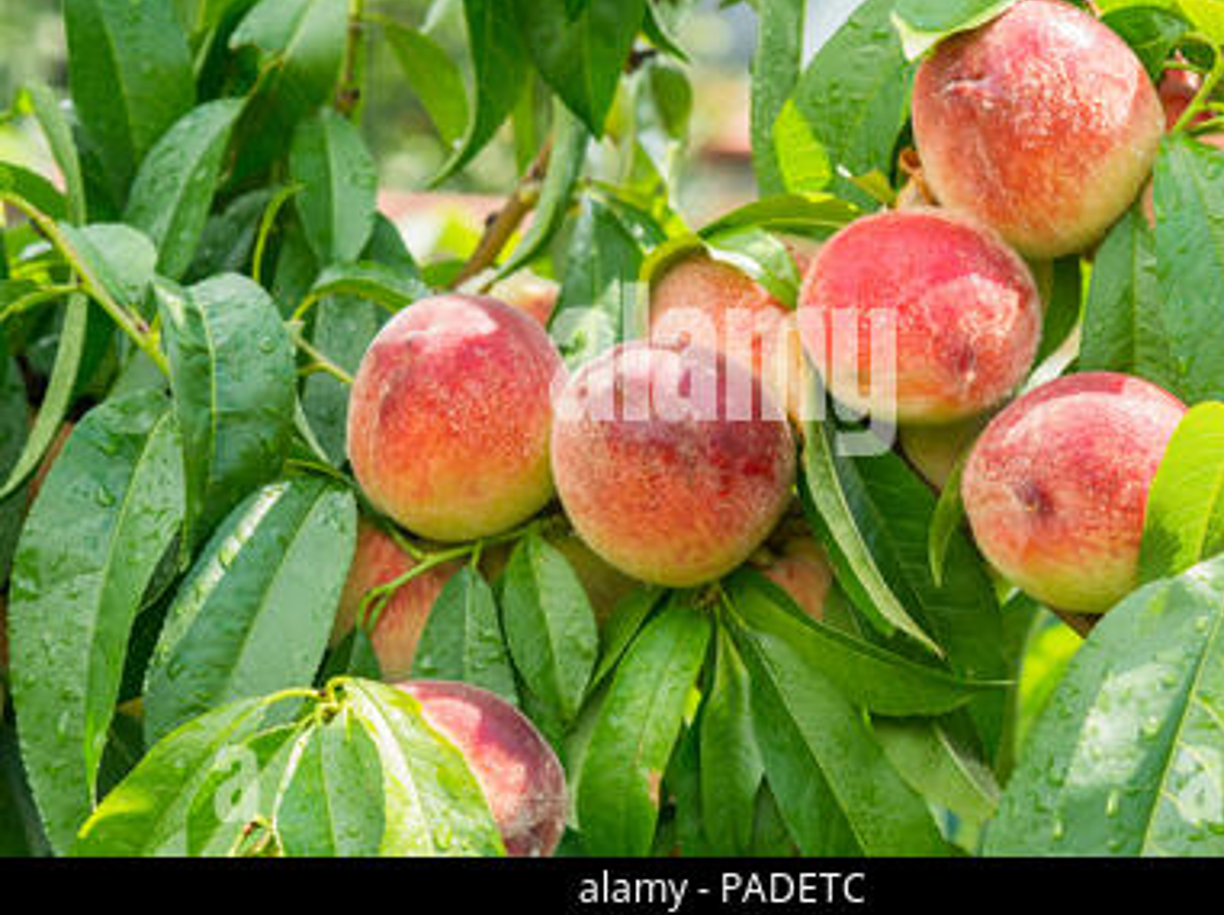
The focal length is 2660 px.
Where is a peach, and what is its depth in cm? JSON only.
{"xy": [1036, 126], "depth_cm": 74.3}
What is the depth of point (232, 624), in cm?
77.1
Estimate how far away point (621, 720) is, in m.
0.749
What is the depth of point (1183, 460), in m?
0.680
